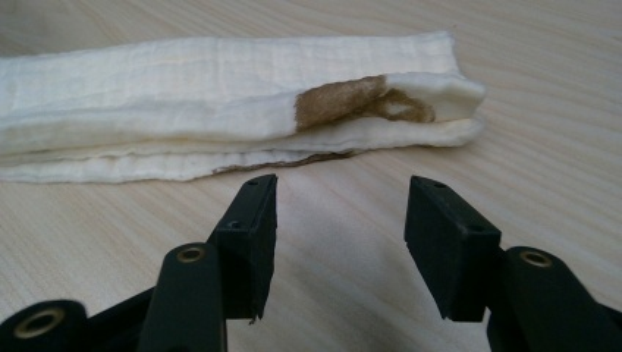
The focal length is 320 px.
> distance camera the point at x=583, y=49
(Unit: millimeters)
178 mm
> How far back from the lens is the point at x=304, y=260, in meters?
0.119 m
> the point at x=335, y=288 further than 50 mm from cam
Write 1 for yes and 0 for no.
1
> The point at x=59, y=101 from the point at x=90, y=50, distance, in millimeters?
38 mm
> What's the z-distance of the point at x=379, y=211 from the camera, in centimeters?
12.9 cm
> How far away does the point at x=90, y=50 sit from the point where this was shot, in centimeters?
17.9 cm
